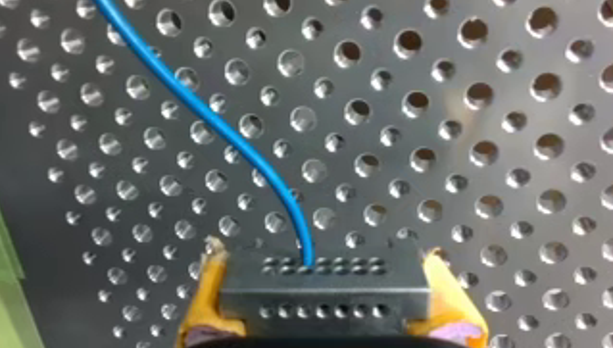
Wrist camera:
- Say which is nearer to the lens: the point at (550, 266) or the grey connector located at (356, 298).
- the grey connector located at (356, 298)
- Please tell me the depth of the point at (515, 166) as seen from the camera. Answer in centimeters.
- ~19.5 cm
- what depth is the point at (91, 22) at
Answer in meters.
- ~0.211 m
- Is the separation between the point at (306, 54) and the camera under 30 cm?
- yes
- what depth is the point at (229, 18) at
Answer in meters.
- ~0.205 m
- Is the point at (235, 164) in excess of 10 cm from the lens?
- yes
